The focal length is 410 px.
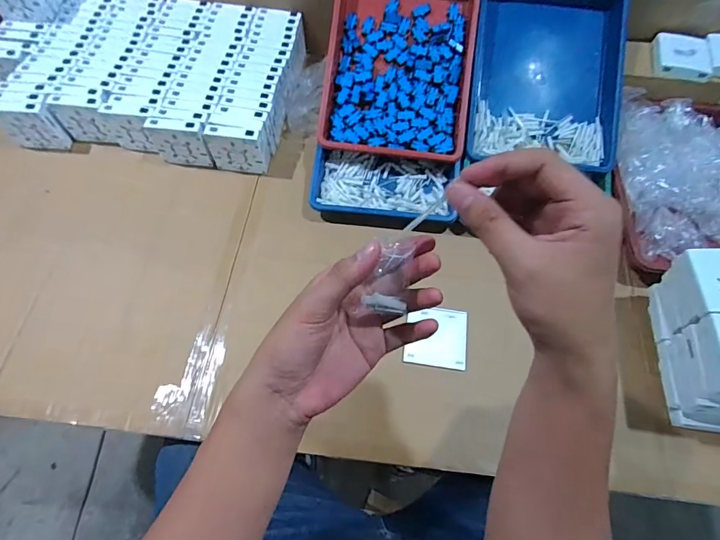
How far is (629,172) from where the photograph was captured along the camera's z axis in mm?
646

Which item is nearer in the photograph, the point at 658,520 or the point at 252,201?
the point at 252,201

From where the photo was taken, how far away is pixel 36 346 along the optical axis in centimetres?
59.0

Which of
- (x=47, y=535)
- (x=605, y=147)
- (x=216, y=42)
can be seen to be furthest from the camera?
(x=47, y=535)

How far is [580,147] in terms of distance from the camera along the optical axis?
2.134ft

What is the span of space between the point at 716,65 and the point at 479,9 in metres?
0.400

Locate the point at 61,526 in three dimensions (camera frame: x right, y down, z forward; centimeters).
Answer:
(-79.4, 68.1, 112.9)

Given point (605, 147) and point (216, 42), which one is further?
point (216, 42)

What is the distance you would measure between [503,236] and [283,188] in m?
0.527

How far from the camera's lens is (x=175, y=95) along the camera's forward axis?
26.58 inches

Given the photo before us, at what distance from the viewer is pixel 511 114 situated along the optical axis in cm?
66.2

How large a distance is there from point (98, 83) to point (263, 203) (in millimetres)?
335

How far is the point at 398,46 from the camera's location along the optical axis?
2.221 ft

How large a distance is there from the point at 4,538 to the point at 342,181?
1311mm

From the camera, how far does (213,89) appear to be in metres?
0.683

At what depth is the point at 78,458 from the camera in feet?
3.893

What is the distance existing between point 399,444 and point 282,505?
156 mm

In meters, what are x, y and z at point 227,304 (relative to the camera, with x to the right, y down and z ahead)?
(-0.196, 0.051, 0.618)

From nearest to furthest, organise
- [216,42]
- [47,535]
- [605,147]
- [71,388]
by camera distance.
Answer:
1. [71,388]
2. [605,147]
3. [216,42]
4. [47,535]

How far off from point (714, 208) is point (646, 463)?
0.399 meters

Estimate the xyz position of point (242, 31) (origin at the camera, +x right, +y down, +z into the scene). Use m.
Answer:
(-0.213, -0.430, 0.739)

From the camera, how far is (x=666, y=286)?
1.805ft

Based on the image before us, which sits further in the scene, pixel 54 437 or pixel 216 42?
pixel 54 437
